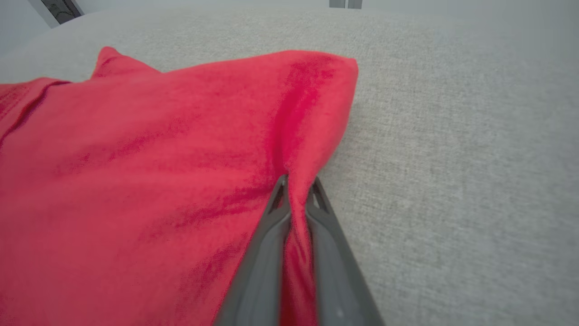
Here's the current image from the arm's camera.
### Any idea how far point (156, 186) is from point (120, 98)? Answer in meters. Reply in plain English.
They're about 0.076m apart.

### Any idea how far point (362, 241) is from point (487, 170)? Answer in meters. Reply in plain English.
They're about 0.075m apart.

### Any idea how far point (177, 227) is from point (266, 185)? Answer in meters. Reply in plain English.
They're about 0.043m apart.

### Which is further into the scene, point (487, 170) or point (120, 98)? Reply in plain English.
Point (120, 98), it's more distant.

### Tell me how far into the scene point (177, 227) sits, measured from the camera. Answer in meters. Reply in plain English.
Roughly 0.098m from the viewpoint.

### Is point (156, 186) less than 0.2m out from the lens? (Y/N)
Y

